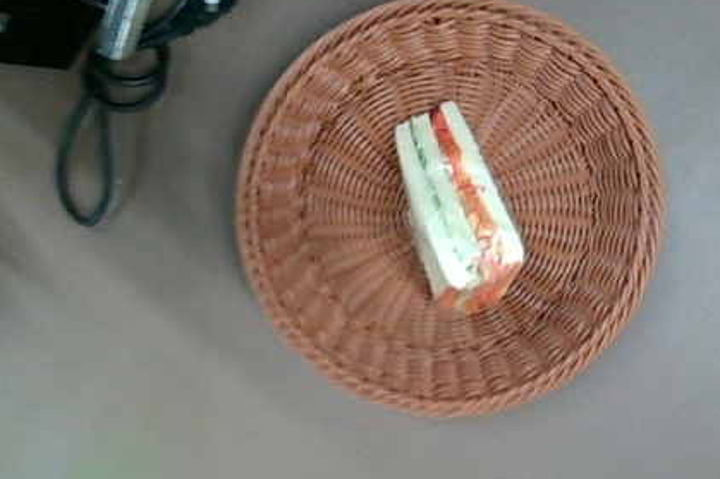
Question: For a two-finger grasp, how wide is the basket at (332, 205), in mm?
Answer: 290 mm

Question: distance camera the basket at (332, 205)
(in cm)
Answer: 50.3 cm

